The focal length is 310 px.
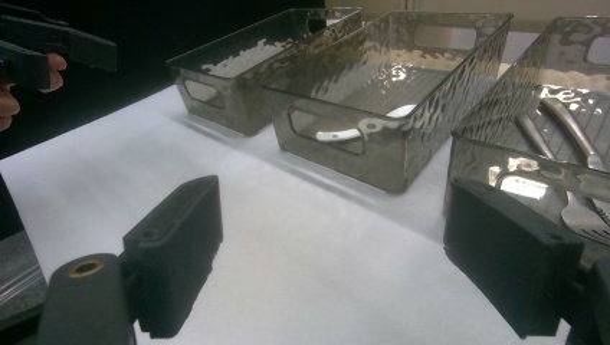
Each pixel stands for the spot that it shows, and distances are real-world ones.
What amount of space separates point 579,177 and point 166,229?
0.195 meters

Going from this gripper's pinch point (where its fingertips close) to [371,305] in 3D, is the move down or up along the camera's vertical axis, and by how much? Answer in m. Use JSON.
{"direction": "down", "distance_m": 0.078}

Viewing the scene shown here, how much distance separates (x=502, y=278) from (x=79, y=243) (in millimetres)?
332

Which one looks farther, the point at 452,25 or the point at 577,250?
the point at 452,25

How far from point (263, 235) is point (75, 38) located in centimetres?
23.6

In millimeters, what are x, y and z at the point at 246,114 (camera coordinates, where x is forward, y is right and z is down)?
(365, -67, -68)

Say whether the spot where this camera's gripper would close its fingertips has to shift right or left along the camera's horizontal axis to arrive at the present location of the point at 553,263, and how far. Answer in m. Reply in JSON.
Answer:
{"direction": "right", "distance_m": 0.041}

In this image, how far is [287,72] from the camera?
0.326 metres

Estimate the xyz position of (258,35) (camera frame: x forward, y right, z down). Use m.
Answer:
(0.511, -0.076, -0.225)

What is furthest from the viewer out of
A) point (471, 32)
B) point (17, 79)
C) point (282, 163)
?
point (471, 32)

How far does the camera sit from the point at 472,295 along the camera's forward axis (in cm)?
19.3

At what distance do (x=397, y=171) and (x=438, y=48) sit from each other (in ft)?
0.870

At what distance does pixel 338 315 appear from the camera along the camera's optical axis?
0.197 m

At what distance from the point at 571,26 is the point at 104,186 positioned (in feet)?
1.725

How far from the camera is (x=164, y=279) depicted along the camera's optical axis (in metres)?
0.063

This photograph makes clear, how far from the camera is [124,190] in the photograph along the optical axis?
0.337 meters

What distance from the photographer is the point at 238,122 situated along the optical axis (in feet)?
1.242

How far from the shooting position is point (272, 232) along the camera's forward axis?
25.9cm

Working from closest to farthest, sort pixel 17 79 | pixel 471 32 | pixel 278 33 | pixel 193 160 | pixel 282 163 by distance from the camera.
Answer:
1. pixel 17 79
2. pixel 282 163
3. pixel 193 160
4. pixel 471 32
5. pixel 278 33

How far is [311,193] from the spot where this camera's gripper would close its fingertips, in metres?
0.177

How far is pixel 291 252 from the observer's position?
0.790ft

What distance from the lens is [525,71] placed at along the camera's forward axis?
0.292 metres

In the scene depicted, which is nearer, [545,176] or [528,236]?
[528,236]

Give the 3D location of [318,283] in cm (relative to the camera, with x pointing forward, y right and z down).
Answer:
(21.6, 1.0, 7.7)

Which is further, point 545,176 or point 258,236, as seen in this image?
point 258,236

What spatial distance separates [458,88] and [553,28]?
0.145 metres

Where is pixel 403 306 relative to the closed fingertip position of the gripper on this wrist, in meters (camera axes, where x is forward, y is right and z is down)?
(0.082, 0.053, 0.077)
